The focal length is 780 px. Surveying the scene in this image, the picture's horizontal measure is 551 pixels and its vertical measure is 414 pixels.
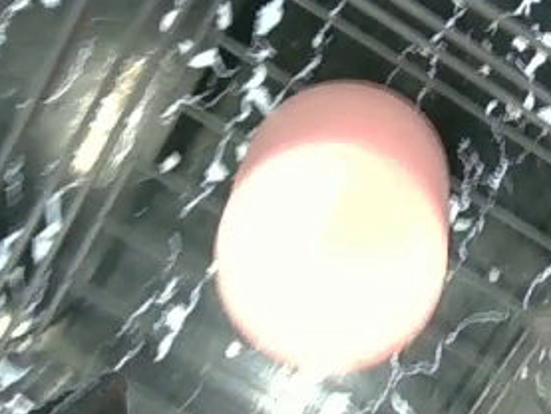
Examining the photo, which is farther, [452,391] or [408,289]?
[452,391]

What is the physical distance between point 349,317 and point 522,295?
177 mm

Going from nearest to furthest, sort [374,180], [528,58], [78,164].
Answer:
[374,180]
[528,58]
[78,164]

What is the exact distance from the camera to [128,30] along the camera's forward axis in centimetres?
35.3

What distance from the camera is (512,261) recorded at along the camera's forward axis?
0.349m

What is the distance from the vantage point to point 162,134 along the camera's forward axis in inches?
14.06

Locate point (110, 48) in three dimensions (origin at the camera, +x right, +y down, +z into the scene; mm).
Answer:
(-70, -67, 355)

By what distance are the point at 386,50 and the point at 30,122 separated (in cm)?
16.0

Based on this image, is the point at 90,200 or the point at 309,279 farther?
the point at 90,200

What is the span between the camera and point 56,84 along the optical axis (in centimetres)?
35.9

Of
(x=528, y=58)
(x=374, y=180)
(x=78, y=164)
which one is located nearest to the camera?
(x=374, y=180)

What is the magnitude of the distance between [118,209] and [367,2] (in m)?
0.143

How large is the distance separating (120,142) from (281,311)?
0.179m

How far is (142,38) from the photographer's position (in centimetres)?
35.3

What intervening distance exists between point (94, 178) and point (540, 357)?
221mm

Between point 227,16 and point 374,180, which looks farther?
point 227,16

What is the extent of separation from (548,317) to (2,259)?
25.4cm

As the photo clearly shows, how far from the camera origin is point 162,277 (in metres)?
0.366

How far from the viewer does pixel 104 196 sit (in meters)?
0.363

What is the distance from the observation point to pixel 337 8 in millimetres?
343

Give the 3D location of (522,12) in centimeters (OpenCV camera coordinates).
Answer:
(10.6, -8.3, 33.6)

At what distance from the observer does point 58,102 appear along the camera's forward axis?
360 mm

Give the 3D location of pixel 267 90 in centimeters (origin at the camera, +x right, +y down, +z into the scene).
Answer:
(-0.3, -5.0, 35.1)
